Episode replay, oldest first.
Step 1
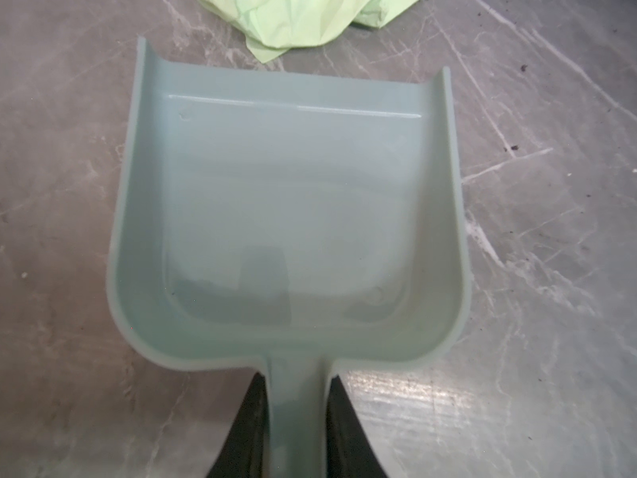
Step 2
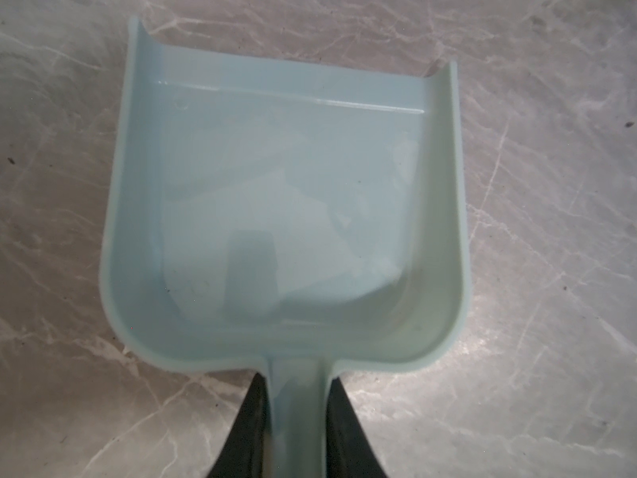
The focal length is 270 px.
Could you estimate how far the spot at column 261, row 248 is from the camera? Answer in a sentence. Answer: The camera's distance to the spot at column 261, row 248 comes out to 10.7 centimeters.
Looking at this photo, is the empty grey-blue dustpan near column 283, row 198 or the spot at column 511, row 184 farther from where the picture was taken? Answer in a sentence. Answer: Depth comparison of the empty grey-blue dustpan near column 283, row 198 and the spot at column 511, row 184: the farther is the spot at column 511, row 184.
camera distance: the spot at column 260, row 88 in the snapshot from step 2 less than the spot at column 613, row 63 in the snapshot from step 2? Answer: Yes
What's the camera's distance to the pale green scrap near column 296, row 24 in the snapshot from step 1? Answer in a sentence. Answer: In camera coordinates, the pale green scrap near column 296, row 24 in the snapshot from step 1 has a depth of 12.2 centimeters.
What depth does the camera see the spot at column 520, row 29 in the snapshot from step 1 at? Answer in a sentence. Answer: In camera coordinates, the spot at column 520, row 29 in the snapshot from step 1 has a depth of 15.1 centimeters.
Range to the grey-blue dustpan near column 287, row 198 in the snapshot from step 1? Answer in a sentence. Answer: The estimated depth of the grey-blue dustpan near column 287, row 198 in the snapshot from step 1 from the camera is 11.3 centimeters.
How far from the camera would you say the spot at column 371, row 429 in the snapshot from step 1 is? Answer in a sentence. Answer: The distance between the lens and the spot at column 371, row 429 in the snapshot from step 1 is 13.1 centimeters.
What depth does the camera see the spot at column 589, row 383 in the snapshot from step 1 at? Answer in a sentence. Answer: From where the picture was taken, the spot at column 589, row 383 in the snapshot from step 1 is about 14.5 centimeters away.
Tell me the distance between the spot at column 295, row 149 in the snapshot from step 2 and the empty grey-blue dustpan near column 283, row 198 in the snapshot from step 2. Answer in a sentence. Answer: The distance from the spot at column 295, row 149 in the snapshot from step 2 to the empty grey-blue dustpan near column 283, row 198 in the snapshot from step 2 is 2.0 centimeters.
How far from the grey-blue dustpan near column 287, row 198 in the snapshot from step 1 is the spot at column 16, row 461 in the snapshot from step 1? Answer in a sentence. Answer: The distance separating the spot at column 16, row 461 in the snapshot from step 1 and the grey-blue dustpan near column 287, row 198 in the snapshot from step 1 is roughly 16.6 centimeters.
